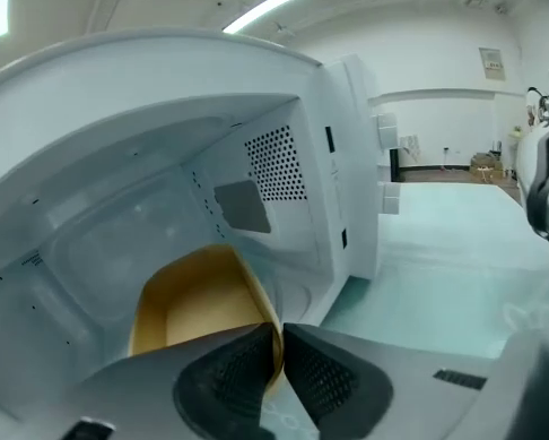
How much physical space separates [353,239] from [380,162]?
0.089m

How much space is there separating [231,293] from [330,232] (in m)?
0.116

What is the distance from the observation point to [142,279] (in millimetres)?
245

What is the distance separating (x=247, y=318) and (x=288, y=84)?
186 mm

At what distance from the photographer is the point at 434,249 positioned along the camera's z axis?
0.701ft

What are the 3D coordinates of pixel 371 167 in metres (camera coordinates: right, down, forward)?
(0.090, -0.051, 0.147)

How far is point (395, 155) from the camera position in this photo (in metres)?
2.547

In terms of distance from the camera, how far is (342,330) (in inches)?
6.29

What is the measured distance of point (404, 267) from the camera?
0.679ft

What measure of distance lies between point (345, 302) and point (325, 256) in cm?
8.1

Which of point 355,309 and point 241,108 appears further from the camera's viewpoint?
point 355,309

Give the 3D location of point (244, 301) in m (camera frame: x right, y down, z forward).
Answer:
(-0.029, 0.077, 0.150)

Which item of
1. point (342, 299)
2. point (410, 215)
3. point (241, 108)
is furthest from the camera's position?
point (410, 215)

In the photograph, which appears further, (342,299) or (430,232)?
(430,232)

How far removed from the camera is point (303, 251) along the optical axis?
0.187m

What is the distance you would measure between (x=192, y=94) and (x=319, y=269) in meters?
0.185

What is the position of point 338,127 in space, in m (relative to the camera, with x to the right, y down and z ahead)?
(0.056, -0.083, 0.139)

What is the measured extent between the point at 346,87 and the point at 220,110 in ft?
0.346

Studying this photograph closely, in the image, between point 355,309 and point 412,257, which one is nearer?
point 355,309

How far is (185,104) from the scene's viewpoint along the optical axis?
6.4 centimetres

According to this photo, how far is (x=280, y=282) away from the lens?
0.202 metres

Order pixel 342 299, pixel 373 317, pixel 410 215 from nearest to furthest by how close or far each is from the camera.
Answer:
pixel 373 317 < pixel 342 299 < pixel 410 215

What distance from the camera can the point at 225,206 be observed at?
0.859 ft
